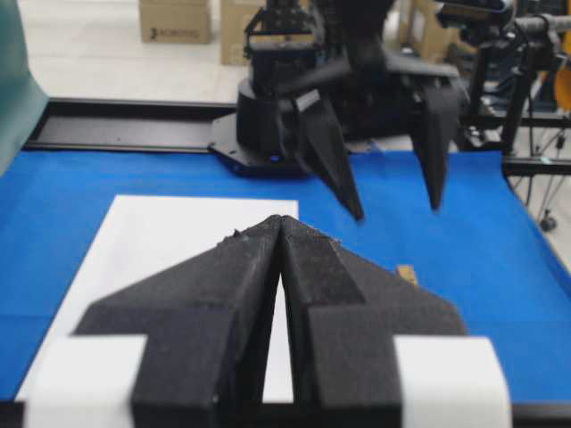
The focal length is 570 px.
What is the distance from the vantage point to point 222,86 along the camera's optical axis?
3475 mm

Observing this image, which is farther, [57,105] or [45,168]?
[57,105]

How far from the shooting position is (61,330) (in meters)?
0.10

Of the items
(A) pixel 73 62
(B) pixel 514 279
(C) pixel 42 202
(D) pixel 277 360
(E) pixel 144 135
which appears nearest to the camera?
(B) pixel 514 279

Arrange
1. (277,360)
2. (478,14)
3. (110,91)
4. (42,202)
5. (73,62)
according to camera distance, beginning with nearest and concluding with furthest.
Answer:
(277,360) < (478,14) < (42,202) < (110,91) < (73,62)

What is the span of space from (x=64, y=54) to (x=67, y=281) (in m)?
4.17

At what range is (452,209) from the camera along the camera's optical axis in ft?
2.33

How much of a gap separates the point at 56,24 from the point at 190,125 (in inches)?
162.68

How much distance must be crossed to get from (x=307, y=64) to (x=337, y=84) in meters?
0.37

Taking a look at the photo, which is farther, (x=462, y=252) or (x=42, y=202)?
(x=42, y=202)

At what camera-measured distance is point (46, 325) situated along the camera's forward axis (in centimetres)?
9.6

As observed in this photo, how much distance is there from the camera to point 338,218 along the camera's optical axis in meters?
0.68

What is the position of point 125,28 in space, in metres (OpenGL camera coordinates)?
(-1.181, 1.429, -4.442)

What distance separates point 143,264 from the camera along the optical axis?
14.3 centimetres

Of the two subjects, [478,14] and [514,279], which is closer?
[514,279]

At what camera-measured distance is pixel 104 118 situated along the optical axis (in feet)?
3.00

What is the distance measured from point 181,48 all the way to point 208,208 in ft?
11.90

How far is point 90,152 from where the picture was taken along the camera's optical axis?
0.81 m

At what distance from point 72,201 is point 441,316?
687mm

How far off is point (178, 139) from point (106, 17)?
4321 mm

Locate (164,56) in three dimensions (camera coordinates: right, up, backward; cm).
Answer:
(-77.0, 106.8, -392.0)

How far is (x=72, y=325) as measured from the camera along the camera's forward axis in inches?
4.16

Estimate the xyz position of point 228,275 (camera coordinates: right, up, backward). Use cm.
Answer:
(-0.7, -0.9, -7.9)
